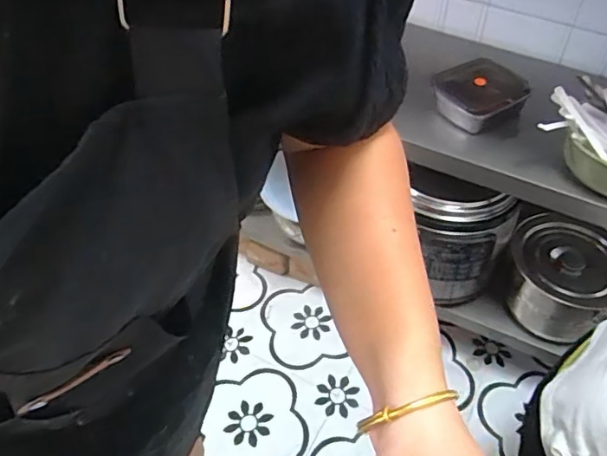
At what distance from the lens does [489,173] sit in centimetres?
109.4

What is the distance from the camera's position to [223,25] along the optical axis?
0.638 feet

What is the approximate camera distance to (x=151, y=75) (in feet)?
0.66

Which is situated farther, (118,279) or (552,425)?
(552,425)

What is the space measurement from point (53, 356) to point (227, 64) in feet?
0.57

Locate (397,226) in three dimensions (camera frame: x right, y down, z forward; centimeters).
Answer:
(6.2, -0.2, 35.1)

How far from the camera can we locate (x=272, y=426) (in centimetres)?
124.3

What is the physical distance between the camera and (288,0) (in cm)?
19.5

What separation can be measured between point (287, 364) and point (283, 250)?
281 mm

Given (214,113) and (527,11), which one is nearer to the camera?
(214,113)

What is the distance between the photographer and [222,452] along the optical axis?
3.969 ft

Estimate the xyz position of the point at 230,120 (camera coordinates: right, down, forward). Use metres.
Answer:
(-0.029, -0.045, 0.225)

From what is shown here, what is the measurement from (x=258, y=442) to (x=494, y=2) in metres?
1.11

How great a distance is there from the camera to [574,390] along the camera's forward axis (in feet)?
2.53

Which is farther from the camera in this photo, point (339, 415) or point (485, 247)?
point (339, 415)

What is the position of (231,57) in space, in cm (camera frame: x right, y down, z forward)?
(-2.6, -6.3, 20.2)

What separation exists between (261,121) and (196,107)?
29mm

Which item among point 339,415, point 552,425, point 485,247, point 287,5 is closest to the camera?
point 287,5

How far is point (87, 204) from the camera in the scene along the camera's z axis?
22.4 cm

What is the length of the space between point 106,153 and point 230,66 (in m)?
0.06

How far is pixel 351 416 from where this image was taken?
49.49 inches

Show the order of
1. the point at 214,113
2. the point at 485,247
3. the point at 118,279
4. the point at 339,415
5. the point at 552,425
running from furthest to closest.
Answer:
1. the point at 339,415
2. the point at 485,247
3. the point at 552,425
4. the point at 118,279
5. the point at 214,113

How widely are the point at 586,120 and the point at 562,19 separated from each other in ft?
1.42
